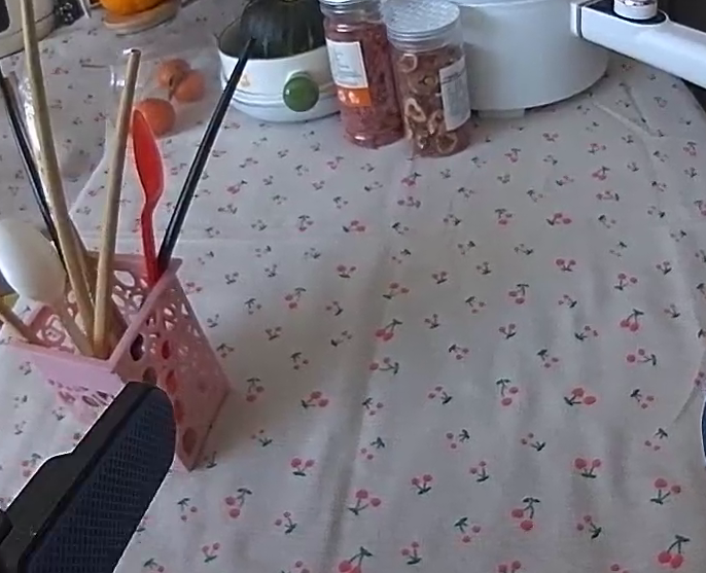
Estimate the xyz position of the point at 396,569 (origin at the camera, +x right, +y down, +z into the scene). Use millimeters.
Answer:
(17, 135, 282)

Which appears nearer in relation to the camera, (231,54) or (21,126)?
(21,126)

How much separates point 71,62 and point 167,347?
544 millimetres

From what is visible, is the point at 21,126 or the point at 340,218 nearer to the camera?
the point at 21,126

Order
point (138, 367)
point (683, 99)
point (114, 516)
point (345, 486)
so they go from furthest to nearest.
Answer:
point (683, 99) → point (345, 486) → point (138, 367) → point (114, 516)

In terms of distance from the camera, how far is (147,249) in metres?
0.304

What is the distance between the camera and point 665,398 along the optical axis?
1.023 feet

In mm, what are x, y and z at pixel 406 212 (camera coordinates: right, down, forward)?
(39, -55, 469)

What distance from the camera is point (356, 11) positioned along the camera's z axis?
0.454 metres

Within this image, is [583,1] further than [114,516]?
Yes

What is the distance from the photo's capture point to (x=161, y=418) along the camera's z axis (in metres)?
0.110

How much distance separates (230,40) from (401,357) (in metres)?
0.369

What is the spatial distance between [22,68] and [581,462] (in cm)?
73.8

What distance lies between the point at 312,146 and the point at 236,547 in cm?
36.1

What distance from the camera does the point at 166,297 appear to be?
1.029ft

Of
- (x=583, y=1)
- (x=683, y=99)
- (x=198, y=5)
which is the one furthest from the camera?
(x=198, y=5)

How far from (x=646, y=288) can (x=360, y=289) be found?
0.186 m

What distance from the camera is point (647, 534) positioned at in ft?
0.854

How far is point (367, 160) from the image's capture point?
52.4 centimetres

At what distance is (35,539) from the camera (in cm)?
7.3

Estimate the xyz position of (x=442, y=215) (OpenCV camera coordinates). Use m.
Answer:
(0.065, -0.052, 0.460)

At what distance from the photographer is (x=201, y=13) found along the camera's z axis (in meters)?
0.608

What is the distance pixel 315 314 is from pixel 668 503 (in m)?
0.243
